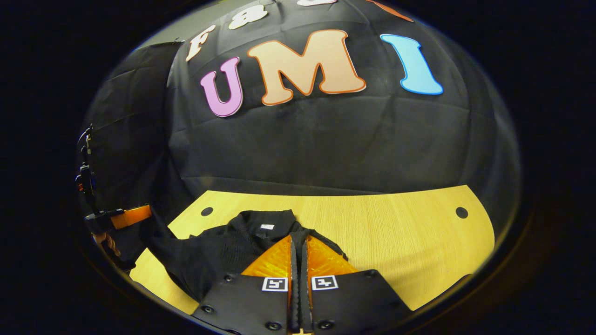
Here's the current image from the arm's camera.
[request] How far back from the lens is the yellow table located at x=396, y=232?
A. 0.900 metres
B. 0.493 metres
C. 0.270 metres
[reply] C
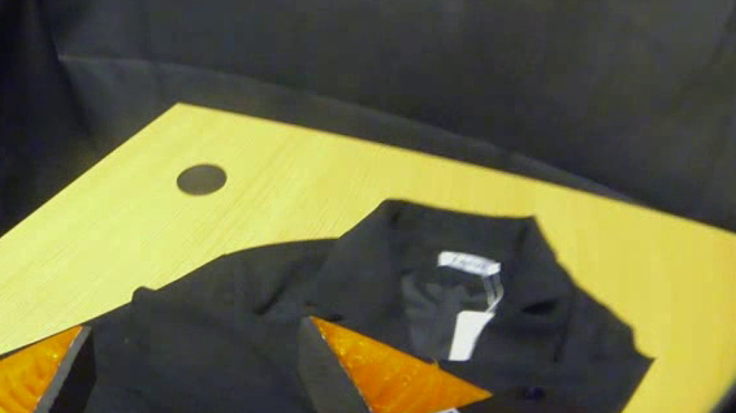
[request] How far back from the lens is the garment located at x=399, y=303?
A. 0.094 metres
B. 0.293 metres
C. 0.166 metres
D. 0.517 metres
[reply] B
